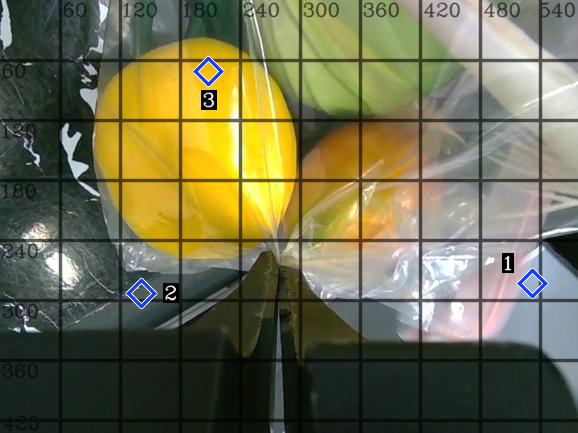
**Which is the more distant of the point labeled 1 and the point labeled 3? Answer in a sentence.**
The point labeled 1, it's more distant.

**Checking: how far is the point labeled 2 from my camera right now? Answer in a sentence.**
That's 21.1 centimetres.

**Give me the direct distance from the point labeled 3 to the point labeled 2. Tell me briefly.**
About 12.8 centimetres.

